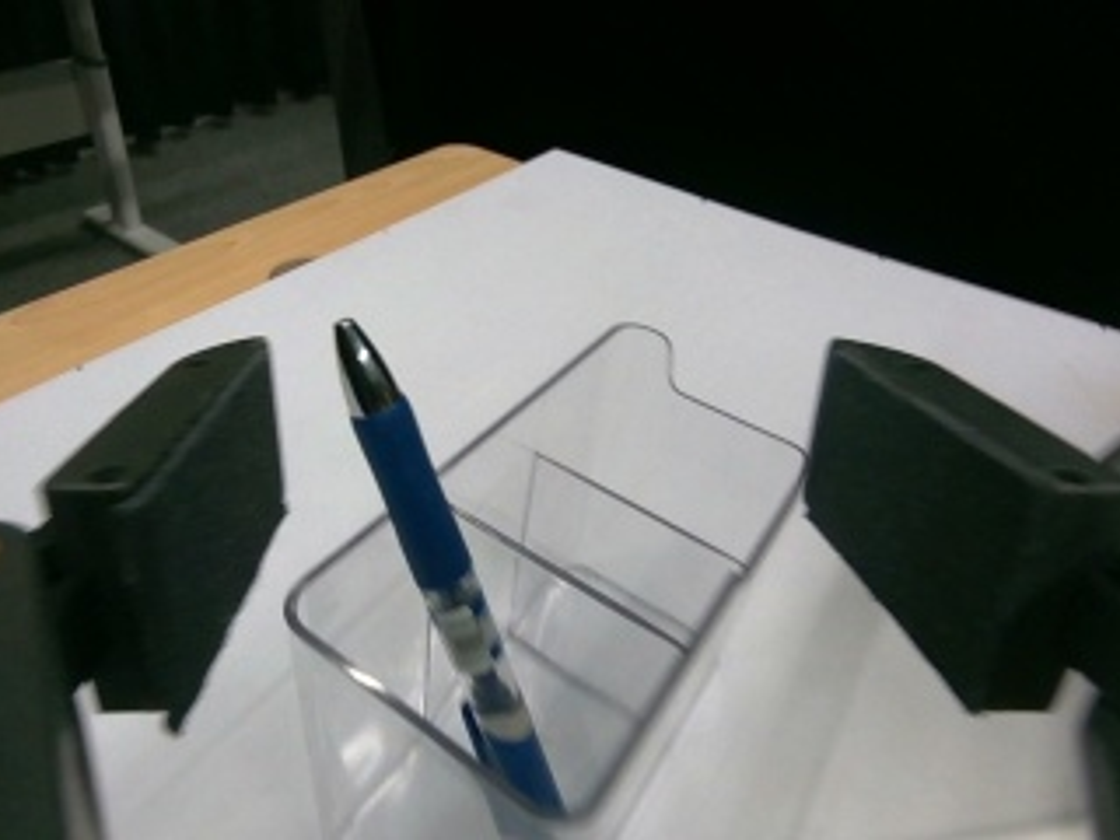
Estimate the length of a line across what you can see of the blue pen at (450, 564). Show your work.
Actual span: about 1.1 cm
Opposite edges: (415, 579), (470, 557)
Apparent span = sqrt((470 - 415)^2 + (579 - 557)^2) = 59 px
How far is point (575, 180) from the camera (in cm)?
54.8
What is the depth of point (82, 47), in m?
1.435
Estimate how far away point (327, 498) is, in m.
0.289
